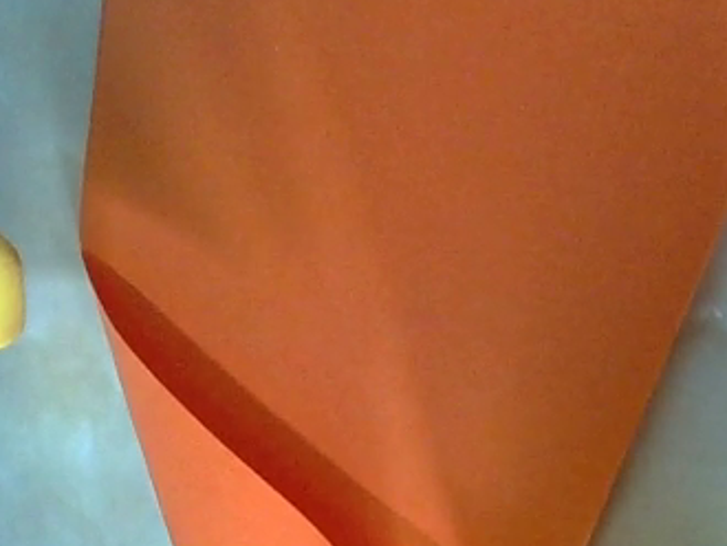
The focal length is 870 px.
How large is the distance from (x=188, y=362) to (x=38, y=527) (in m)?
0.078

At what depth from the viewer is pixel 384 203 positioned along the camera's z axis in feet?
0.318

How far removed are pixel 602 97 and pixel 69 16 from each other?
3.69 inches

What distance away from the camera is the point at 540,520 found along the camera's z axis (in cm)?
8.7

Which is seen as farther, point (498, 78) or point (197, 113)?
point (197, 113)

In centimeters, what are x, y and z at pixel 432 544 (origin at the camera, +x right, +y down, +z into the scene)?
(0.8, 3.2, 9.9)

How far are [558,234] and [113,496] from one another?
0.107 meters

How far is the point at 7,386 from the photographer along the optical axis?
0.591 feet

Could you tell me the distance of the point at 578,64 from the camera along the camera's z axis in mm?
77

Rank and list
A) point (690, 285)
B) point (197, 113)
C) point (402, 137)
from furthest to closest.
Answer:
point (197, 113)
point (402, 137)
point (690, 285)

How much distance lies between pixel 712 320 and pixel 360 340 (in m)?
0.044

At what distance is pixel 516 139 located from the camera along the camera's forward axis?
0.083 metres

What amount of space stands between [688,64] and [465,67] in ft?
0.076

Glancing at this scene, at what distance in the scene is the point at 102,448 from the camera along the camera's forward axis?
0.156m

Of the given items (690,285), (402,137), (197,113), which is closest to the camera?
(690,285)

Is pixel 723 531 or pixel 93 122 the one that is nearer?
pixel 723 531

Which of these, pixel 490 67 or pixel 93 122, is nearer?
pixel 490 67

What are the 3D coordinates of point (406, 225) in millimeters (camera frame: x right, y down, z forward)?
(5, -5, 95)

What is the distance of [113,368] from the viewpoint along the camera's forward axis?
0.487ft

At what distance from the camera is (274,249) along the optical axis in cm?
11.2

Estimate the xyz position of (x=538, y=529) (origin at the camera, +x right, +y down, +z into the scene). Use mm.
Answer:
(18, 27, 88)

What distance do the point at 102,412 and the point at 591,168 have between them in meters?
0.106

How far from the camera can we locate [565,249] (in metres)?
0.081
